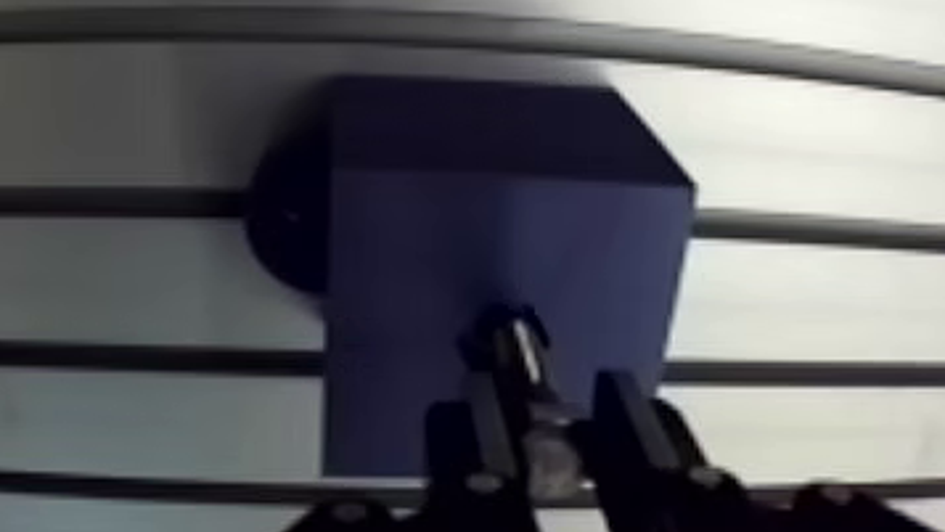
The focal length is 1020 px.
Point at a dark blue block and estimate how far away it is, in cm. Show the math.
Location: (509, 202)
Opposite edges: (328, 277), (675, 279)
Span in the image = √((675 − 328)² + (279 − 277)²) = 347 px
Physical span ≈ 7.3 cm
Depth = focal length × physical span / span in the image = 1020 × 7.3 / 347 = 21.5 cm
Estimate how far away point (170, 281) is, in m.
0.285
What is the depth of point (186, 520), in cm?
32.7
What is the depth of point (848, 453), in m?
0.322
